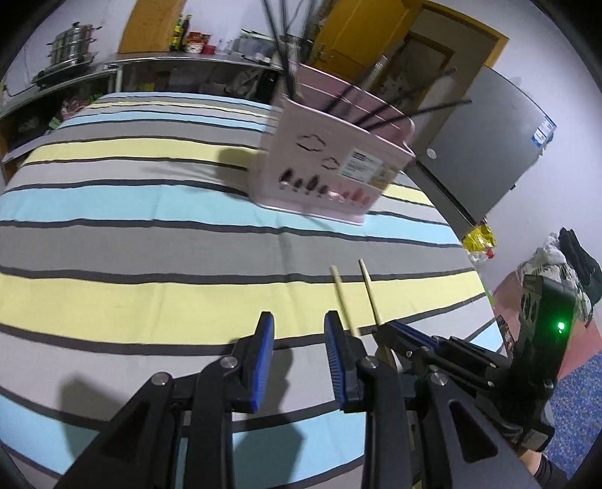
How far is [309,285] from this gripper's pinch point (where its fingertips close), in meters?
0.063

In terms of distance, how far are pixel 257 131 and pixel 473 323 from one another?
44.0 cm

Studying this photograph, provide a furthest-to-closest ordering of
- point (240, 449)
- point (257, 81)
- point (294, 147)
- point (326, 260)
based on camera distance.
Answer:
point (257, 81) > point (326, 260) > point (294, 147) > point (240, 449)

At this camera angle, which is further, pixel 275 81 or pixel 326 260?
pixel 275 81

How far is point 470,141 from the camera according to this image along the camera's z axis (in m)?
0.807

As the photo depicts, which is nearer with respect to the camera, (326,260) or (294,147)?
(294,147)

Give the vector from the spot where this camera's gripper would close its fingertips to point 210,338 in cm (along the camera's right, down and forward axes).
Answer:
(-5.6, 1.7, 0.5)

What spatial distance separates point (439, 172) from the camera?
100.8 cm

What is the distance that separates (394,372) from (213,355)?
0.353ft

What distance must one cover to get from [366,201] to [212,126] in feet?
0.816

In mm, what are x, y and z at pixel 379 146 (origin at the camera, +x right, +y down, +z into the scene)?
(76, -105, 189)

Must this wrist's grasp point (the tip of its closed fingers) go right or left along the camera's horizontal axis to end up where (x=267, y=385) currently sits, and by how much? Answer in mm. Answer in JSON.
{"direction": "left", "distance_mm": 19}

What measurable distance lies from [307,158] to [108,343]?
215 mm

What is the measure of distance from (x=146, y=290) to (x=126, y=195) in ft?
0.342

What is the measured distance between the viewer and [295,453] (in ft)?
0.354

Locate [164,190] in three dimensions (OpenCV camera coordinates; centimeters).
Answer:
(-12.7, -6.5, 18.8)

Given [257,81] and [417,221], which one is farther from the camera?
[257,81]

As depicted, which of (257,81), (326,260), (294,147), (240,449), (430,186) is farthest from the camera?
(257,81)

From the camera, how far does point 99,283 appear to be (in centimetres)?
11.9

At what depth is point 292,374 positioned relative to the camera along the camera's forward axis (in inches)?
5.57

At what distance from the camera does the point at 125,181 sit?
17.5 centimetres

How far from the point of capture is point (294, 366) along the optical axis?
14.5cm

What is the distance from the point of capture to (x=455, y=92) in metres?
1.751

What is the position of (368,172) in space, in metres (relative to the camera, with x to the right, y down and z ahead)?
(0.072, -0.087, 0.217)

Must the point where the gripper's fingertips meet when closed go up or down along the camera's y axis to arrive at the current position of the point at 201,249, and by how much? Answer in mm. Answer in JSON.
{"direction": "up", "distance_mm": 42}

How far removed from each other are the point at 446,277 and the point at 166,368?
34.7 centimetres

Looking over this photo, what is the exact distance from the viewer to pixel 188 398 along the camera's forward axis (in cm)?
6.3
